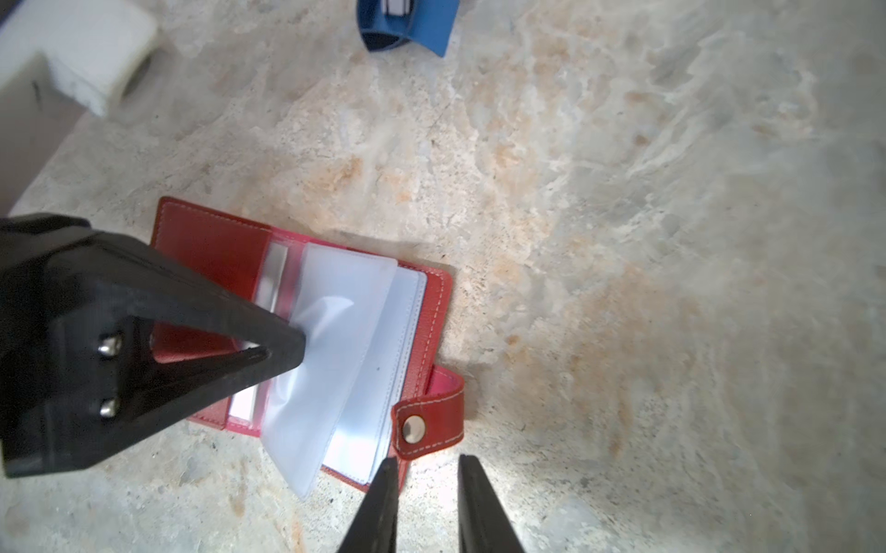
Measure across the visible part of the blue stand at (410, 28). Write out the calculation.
True size ≈ 4.7 cm
Edges: (358, 28), (452, 28)
Size in the image = 452 − 358 = 94 px
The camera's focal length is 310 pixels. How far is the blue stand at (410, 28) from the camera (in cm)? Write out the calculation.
Distance from the camera = focal length × true size ÷ size in the image = 310 × 4.7 ÷ 94 = 15.5 cm
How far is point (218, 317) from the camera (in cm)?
11.4
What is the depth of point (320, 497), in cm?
16.0
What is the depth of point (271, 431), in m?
0.161
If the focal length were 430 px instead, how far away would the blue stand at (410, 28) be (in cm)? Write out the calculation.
Distance from the camera = focal length × true size ÷ size in the image = 430 × 4.7 ÷ 94 = 21.5 cm
